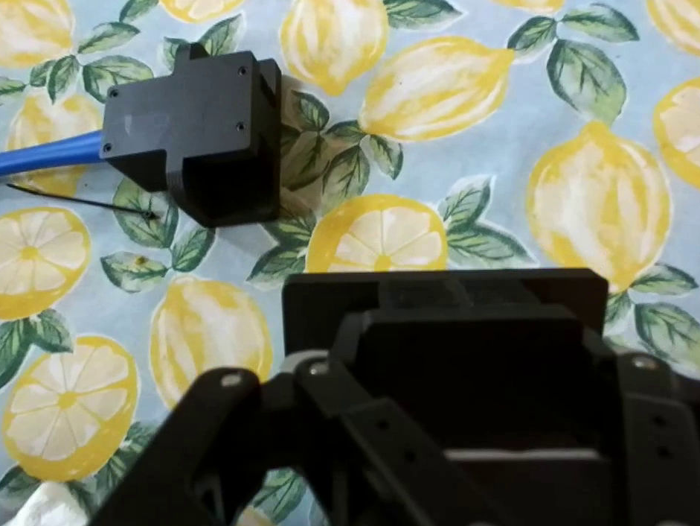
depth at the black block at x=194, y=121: 0.288 meters.
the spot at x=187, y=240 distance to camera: 0.322 meters.
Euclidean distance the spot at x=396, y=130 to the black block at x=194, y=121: 0.112 meters.
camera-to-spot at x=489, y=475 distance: 0.091 meters.
